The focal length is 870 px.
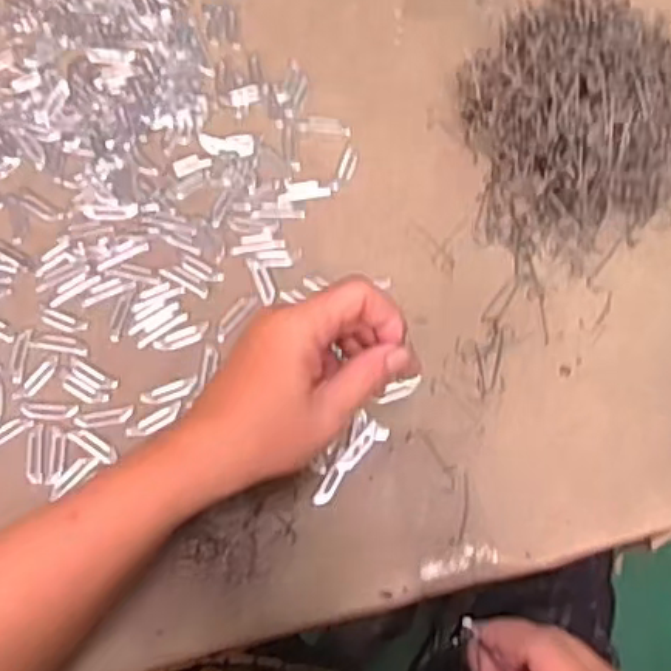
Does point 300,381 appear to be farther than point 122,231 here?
No

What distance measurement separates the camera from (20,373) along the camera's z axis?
1.756 ft

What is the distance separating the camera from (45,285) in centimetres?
55.3

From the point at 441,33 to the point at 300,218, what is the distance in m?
0.17

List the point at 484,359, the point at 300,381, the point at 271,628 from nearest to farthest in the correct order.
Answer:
the point at 300,381 < the point at 271,628 < the point at 484,359

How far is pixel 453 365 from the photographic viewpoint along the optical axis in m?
0.54

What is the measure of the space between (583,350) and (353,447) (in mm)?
159

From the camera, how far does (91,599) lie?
1.275ft

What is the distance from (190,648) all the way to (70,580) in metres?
0.14

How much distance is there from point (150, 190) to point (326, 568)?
10.61 inches

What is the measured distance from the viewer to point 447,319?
1.810ft

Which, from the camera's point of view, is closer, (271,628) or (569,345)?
(271,628)

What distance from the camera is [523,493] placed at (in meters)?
0.51

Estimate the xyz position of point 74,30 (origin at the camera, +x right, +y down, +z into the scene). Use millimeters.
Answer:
(-184, -216, 613)

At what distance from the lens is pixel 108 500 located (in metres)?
0.38

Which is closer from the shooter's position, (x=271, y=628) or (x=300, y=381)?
(x=300, y=381)

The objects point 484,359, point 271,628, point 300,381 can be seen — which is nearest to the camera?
point 300,381

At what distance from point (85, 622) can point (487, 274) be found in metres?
0.32

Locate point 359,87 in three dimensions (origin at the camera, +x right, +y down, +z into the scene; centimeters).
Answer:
(1.7, -17.3, 60.6)

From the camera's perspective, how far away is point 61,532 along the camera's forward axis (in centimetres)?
37.7

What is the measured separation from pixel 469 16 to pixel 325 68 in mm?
111

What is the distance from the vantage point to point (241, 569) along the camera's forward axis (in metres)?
0.50

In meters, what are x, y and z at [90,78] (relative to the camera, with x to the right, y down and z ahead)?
(-0.170, -0.178, 0.601)
